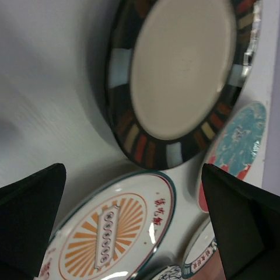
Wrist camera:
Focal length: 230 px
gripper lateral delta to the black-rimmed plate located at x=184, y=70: 5 cm to the right
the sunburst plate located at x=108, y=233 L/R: left
